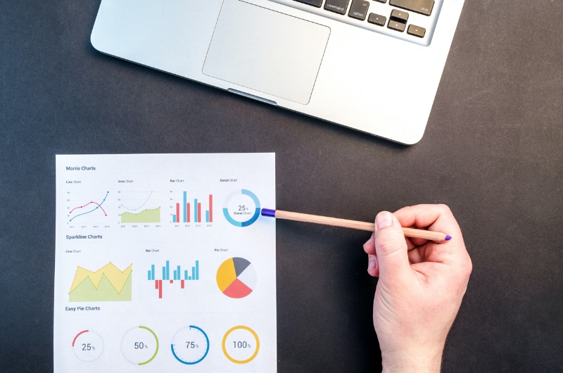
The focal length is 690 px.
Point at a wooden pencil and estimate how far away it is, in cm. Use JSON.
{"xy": [350, 224], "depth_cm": 62.4}
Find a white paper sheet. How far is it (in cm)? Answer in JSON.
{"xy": [165, 263], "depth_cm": 65.8}
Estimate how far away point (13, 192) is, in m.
0.670
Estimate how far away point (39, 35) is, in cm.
67.1
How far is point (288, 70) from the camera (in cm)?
63.3
